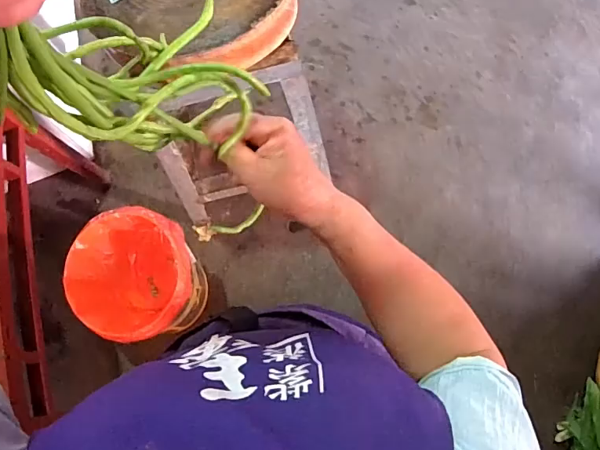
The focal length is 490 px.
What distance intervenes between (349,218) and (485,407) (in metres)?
0.186

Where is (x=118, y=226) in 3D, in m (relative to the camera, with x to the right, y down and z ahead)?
(-0.433, 0.004, 1.103)

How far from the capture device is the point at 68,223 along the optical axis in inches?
62.95

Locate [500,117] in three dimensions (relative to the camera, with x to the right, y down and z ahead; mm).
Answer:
(687, -345, 1495)

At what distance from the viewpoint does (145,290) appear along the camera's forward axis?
126.3 centimetres

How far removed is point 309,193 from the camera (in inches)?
15.44

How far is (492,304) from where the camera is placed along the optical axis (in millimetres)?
1343

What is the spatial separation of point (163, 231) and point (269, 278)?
43.9 centimetres

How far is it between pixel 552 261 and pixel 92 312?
1342 millimetres

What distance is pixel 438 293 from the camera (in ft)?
1.299

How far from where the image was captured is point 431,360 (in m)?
0.394

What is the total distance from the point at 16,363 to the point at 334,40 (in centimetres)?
140.6

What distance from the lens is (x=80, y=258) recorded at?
110.0 centimetres

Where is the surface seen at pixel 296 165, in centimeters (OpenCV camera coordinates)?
(-0.2, -4.8, 39.0)

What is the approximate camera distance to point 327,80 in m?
1.557

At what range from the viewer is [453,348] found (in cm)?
39.0
